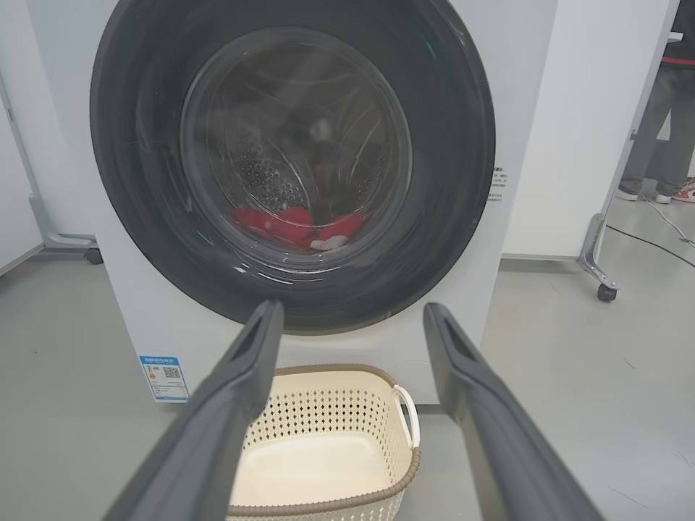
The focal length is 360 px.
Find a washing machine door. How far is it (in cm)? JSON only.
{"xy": [452, 181], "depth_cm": 43.0}
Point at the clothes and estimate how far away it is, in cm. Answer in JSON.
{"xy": [290, 226], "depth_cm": 56.1}
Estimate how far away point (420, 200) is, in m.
0.458
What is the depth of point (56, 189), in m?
1.075
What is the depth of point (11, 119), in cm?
95.5
